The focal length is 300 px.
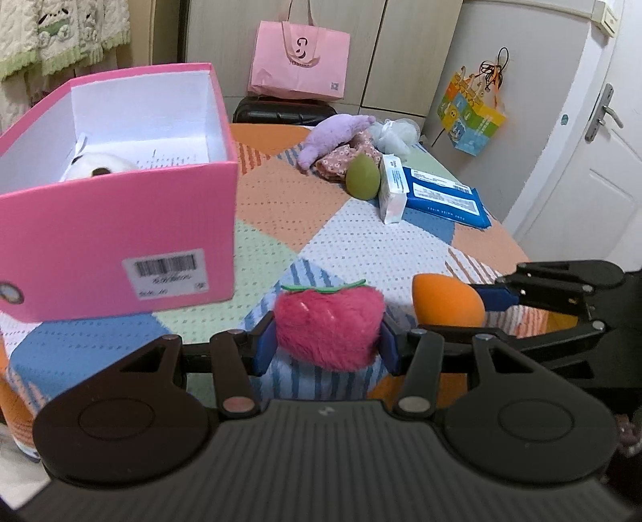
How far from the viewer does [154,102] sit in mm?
307

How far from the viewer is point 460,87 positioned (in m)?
0.865

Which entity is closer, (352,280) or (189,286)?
(189,286)

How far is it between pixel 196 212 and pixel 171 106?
0.280m

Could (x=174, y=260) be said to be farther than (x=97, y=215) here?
Yes

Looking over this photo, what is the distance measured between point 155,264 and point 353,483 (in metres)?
0.154

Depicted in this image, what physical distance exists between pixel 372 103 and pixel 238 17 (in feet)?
2.091

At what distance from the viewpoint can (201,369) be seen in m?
0.089

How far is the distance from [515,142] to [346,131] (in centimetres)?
74.4

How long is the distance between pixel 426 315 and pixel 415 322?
0.052m

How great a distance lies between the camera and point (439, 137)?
3.826ft

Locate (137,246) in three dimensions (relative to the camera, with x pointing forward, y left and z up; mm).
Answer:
(137, 99, 1)

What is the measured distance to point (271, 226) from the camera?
0.270 metres

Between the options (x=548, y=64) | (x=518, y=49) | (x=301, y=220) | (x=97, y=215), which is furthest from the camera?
(x=518, y=49)

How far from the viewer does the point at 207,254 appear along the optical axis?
16.2cm

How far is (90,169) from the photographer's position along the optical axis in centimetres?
16.5

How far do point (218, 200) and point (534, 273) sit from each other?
211mm

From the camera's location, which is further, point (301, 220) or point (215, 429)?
point (301, 220)

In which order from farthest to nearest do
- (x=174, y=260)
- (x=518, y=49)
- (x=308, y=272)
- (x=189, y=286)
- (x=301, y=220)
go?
(x=518, y=49) → (x=301, y=220) → (x=308, y=272) → (x=189, y=286) → (x=174, y=260)

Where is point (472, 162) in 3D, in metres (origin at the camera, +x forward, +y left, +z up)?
(0.978, -0.548, 0.315)

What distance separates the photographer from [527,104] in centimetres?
69.3

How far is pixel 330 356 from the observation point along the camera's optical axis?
0.128 m

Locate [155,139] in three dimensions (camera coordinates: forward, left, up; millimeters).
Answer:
(343, 229, 147)
